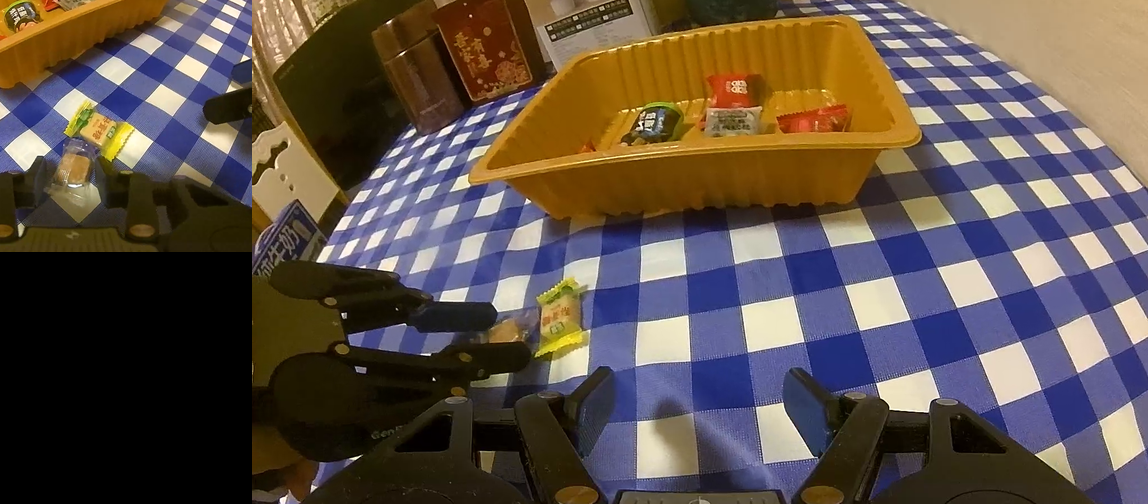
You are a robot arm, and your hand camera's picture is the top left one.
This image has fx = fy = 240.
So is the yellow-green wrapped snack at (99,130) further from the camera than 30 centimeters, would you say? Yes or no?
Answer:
no
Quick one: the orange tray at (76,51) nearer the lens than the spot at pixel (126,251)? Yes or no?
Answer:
no
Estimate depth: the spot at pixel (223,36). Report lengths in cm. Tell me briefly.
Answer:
It's roughly 27.1 centimeters from the lens.
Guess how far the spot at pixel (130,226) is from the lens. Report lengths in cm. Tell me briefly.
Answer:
6.7 centimeters, roughly.
